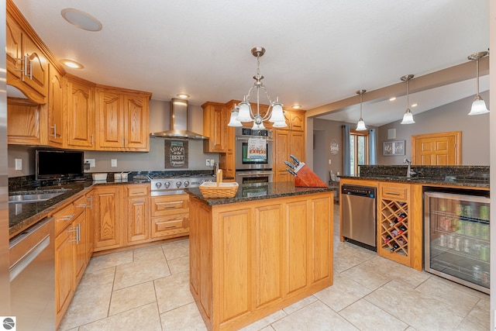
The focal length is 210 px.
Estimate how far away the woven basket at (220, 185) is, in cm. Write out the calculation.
Edge pixels: (199, 185), (238, 185)
Real span ≈ 27.6 cm
Apparent span = 238 - 199 = 39 px
Depth = focal length * real span / apparent span = 210 * 27.6 / 39 = 148.6 cm
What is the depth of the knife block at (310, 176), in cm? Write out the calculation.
Edge pixels: (294, 185), (327, 185)
Real span ≈ 31.2 cm
Apparent span = 327 - 294 = 33 px
Depth = focal length * real span / apparent span = 210 * 31.2 / 33 = 198.5 cm
